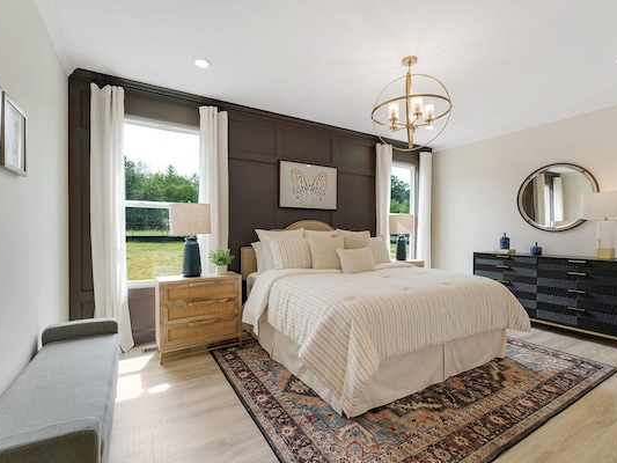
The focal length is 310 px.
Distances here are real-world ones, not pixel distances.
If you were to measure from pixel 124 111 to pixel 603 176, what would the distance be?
211 inches

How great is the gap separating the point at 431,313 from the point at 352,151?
3113 mm

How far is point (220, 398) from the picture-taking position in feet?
7.35

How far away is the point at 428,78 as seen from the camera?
2989mm

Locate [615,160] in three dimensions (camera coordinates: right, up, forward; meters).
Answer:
(3.52, 0.82, 3.47)

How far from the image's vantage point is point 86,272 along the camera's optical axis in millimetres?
3043

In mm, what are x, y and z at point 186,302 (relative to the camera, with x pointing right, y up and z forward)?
(-1135, -667, 2940)

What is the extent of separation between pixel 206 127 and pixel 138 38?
43.3 inches

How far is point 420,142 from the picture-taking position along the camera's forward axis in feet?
17.1

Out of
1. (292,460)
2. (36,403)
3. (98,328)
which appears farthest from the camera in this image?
(98,328)

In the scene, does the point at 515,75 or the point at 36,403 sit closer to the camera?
the point at 36,403

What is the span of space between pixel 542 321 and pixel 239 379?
355cm

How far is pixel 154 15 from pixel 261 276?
2259 mm

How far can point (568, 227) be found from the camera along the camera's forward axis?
3796mm

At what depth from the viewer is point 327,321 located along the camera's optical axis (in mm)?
2029

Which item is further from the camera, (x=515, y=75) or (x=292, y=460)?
(x=515, y=75)

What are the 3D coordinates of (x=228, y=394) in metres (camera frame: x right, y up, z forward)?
(-0.58, -1.20, 2.30)

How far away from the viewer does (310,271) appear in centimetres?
317

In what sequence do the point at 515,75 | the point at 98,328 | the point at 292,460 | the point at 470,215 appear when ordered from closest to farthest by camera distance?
1. the point at 292,460
2. the point at 98,328
3. the point at 515,75
4. the point at 470,215

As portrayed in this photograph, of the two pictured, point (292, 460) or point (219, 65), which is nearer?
point (292, 460)

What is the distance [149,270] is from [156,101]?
1816 millimetres

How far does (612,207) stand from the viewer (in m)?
3.19

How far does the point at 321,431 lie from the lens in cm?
186
